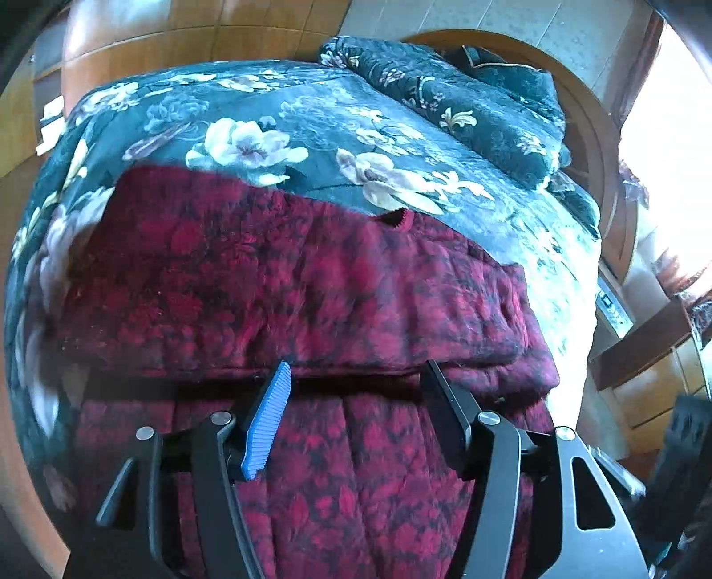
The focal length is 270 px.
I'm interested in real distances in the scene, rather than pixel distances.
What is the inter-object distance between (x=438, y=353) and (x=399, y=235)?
3.91 inches

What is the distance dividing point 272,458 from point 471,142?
930 millimetres

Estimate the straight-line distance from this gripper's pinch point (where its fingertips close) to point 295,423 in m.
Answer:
0.05

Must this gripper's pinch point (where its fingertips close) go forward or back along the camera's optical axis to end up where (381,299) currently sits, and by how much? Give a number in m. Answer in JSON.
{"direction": "forward", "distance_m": 0.045}

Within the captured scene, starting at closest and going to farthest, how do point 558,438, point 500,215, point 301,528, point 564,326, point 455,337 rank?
point 558,438
point 301,528
point 455,337
point 564,326
point 500,215

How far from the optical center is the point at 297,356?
14.2cm

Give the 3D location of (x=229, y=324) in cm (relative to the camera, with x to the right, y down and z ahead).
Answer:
(-6.9, 1.5, 13.9)

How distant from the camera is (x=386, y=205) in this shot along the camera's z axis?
0.34 metres

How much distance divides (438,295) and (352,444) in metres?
0.12

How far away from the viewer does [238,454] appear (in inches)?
2.45

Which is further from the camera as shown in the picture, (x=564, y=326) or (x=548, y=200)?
(x=548, y=200)

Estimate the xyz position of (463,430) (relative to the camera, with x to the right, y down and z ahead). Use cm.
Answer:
(3.1, 3.9, 6.9)

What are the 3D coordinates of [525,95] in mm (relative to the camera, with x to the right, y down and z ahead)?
(782, -926, 817)

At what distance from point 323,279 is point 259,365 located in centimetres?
6.7

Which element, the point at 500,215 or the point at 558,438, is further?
the point at 500,215

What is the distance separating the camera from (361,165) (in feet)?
1.26

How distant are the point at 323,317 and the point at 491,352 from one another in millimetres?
126

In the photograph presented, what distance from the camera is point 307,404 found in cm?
14.9

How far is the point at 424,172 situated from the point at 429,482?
0.47 m

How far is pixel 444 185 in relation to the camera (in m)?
0.45

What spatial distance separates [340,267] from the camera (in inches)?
7.10

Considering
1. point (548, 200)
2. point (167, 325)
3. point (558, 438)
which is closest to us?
point (558, 438)

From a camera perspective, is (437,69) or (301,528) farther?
(437,69)

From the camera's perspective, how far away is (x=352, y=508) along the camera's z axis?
0.11 m

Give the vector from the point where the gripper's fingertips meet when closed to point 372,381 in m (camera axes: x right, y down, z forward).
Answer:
(0.011, 0.020, 0.041)

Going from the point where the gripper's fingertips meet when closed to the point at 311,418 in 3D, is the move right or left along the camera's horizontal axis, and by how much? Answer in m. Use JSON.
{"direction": "left", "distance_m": 0.025}

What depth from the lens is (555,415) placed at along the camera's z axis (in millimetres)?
235
